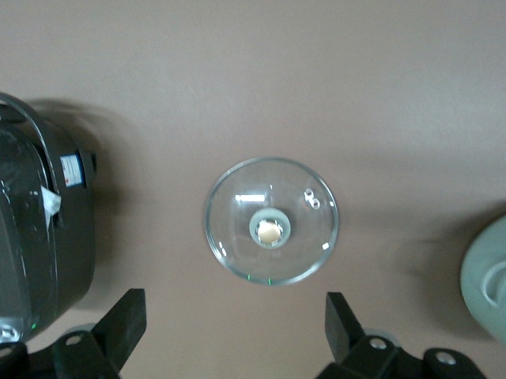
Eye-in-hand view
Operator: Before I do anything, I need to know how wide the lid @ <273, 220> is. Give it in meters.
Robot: I'd put it at 0.241 meters.
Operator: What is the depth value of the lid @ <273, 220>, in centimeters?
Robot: That's 52.2 centimeters.
